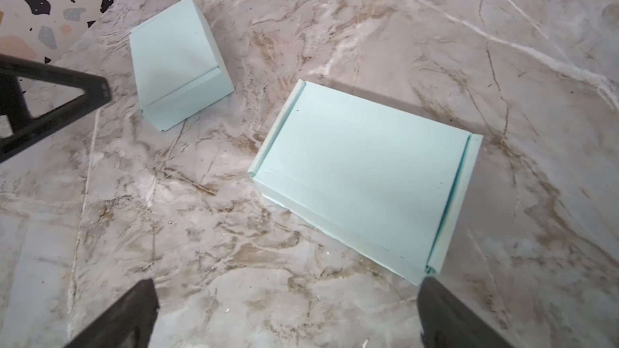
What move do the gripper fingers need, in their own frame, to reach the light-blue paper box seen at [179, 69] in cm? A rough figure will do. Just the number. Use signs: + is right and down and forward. [-12, -1, 26]
